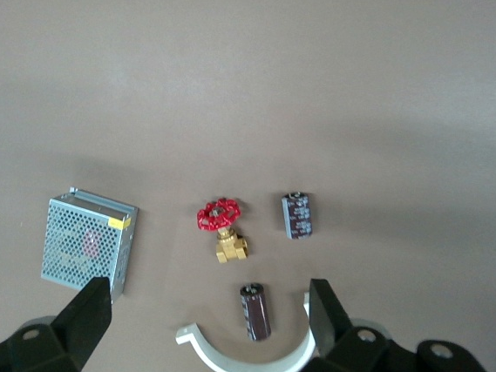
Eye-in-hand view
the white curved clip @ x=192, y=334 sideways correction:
4.0 centimeters to the left
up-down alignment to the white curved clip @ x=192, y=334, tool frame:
17.2 centimeters down
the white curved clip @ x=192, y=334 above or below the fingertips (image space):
below
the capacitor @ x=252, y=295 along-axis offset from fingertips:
23.0 centimeters
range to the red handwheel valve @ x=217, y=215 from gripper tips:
21.3 centimeters
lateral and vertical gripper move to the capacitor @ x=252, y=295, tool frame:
3.5 centimeters to the right, 11.0 centimeters down
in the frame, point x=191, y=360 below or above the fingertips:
below
